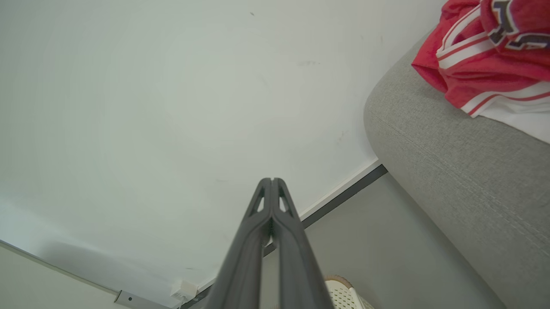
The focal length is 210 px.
1. Say the depth of the point at (x=419, y=18). Tell me briefly.
Approximately 45.6 centimeters.
2. Say the depth of the point at (x=176, y=44). Tell me briefly.
Approximately 47.7 centimeters.
3. Say the depth of the point at (x=380, y=168). Tell me briefly.
Approximately 66.8 centimeters.
4. Say the depth of the point at (x=169, y=78). Tell me briefly.
Approximately 51.7 centimeters.
5. Say the depth of the point at (x=39, y=173). Tell me briefly.
Approximately 65.1 centimeters.
6. Say the depth of the point at (x=358, y=67). Tell me briefly.
Approximately 51.3 centimeters.
7. Determine the distance from the point at (x=176, y=44) to the point at (x=169, y=78). Answer in a sentence.
My estimate is 8.1 centimeters.
8. Depth estimate for the point at (x=122, y=67), please. Tell me briefly.
Looks like 49.8 centimeters.
